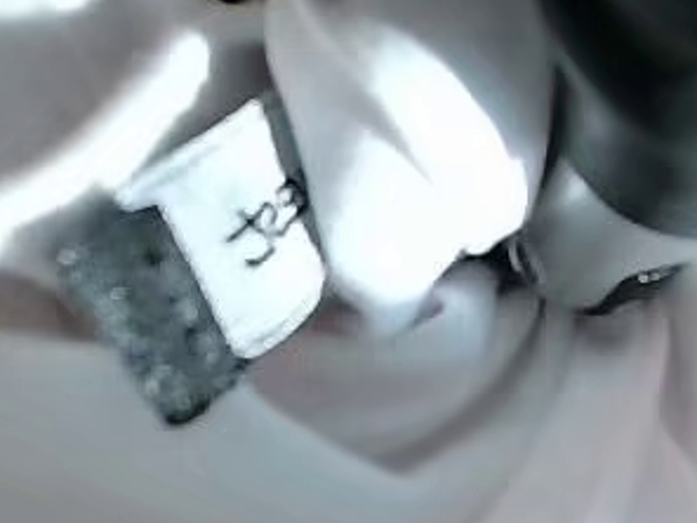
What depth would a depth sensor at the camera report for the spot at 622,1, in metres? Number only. 0.06
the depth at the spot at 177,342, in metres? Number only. 0.08
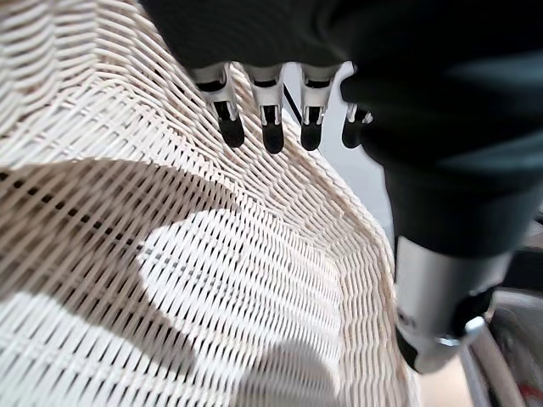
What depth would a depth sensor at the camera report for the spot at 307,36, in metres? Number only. 0.06
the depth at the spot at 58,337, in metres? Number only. 0.11
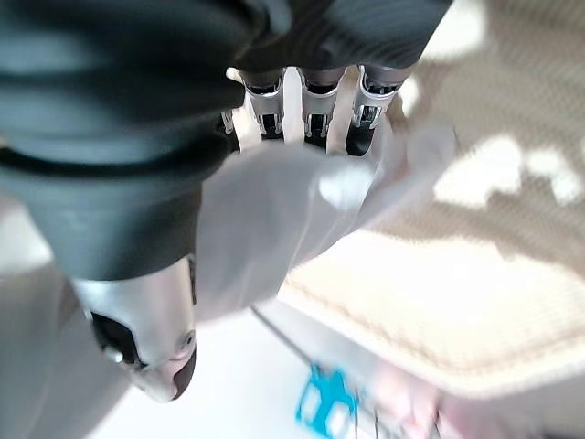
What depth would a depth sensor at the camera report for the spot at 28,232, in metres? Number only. 0.09
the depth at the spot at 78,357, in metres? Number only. 0.09
